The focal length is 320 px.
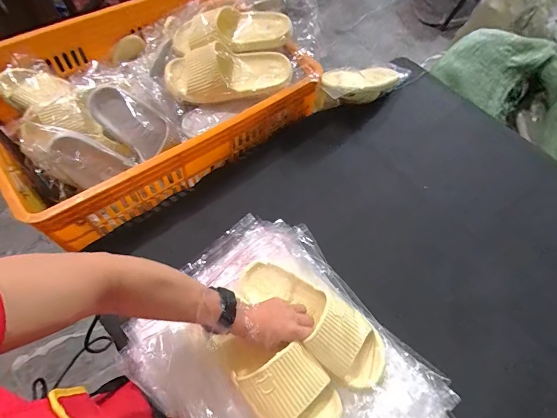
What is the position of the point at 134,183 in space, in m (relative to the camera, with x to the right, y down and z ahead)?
(-0.258, -0.045, 0.581)

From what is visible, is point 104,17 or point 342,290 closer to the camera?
point 342,290

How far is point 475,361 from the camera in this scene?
62.4 centimetres

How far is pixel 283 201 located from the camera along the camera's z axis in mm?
692

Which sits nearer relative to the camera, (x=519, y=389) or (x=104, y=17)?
(x=519, y=389)

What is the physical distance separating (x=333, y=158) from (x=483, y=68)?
0.700 metres

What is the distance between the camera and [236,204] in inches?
26.36

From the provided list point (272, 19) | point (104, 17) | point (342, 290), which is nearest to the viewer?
point (342, 290)

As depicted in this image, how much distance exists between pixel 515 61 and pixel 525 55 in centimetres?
4.5

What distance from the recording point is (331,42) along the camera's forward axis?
2.366 m

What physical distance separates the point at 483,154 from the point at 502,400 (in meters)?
0.503

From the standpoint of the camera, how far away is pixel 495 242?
677 mm

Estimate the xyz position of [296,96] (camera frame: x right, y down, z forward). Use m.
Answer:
(0.040, -0.248, 0.717)

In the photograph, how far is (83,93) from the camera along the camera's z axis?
2.188ft

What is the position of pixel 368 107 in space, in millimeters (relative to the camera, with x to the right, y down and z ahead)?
(223, -250, 797)

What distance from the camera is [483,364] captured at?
61.9 centimetres

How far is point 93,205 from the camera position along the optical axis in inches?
22.04

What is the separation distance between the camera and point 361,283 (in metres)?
0.703

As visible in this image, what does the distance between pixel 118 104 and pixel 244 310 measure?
0.507m

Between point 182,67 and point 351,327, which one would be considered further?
point 182,67

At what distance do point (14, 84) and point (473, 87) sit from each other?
1269mm

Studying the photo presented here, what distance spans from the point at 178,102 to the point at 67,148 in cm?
24.6

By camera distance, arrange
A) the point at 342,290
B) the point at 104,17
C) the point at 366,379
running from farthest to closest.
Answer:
the point at 104,17 → the point at 342,290 → the point at 366,379
